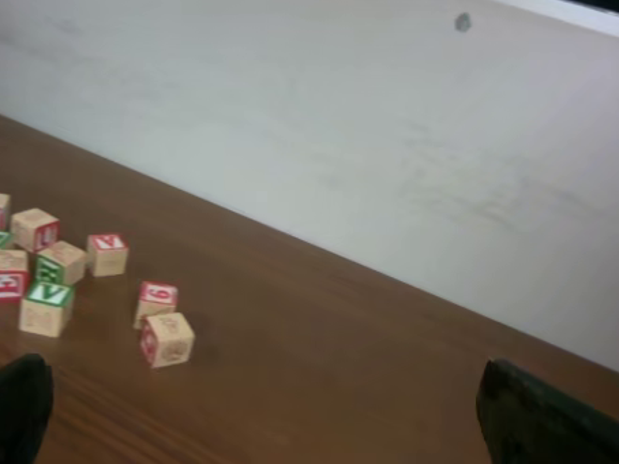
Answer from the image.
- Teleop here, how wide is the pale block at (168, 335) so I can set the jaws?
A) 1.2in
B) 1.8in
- B
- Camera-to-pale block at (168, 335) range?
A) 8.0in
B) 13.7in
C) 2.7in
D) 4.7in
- B
